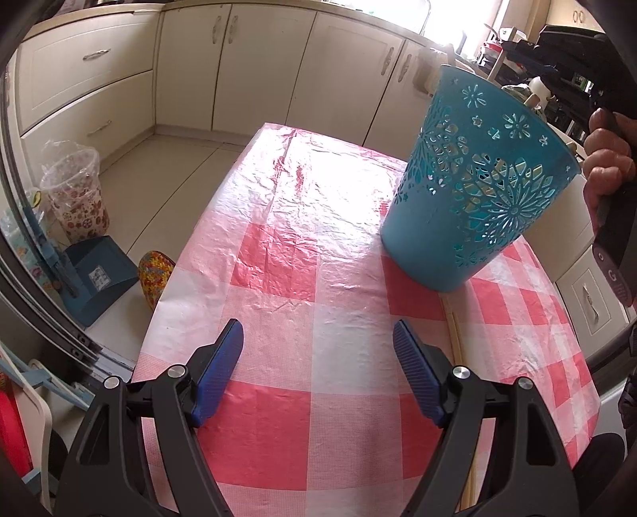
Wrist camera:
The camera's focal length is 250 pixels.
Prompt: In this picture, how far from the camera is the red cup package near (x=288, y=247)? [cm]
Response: No red cup package in view

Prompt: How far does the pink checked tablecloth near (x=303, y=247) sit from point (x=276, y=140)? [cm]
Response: 17.6 cm

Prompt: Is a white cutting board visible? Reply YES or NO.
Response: NO

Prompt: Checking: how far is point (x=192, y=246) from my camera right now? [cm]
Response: 14.8 cm

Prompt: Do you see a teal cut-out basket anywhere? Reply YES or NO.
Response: YES

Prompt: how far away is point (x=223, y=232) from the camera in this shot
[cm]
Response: 16.5 cm

